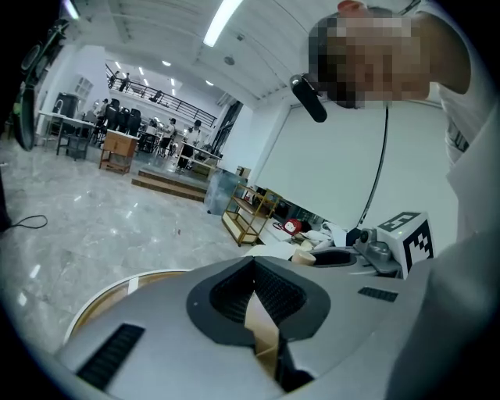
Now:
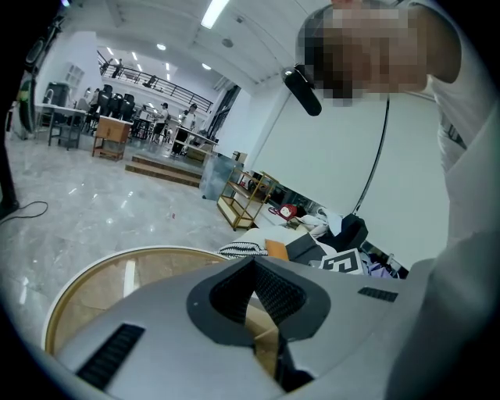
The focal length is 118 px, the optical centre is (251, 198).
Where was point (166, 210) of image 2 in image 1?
[172, 226]
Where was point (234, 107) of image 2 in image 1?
[237, 122]
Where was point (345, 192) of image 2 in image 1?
[349, 205]
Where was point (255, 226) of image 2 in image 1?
[261, 242]
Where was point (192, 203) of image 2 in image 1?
[197, 218]
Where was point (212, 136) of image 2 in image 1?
[217, 151]
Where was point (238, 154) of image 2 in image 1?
[242, 169]
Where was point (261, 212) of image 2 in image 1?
[266, 228]
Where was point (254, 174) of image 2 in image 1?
[258, 189]
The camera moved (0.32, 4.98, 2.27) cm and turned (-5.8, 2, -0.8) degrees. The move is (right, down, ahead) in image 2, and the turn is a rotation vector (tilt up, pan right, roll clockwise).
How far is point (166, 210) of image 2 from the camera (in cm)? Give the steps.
In image 1: (172, 226)
Lens distortion: too large to triangulate
Estimated depth ≈ 113.8 cm
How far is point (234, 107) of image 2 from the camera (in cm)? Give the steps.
In image 1: (237, 122)
Lens distortion: too large to triangulate
Estimated depth ≈ 312.4 cm
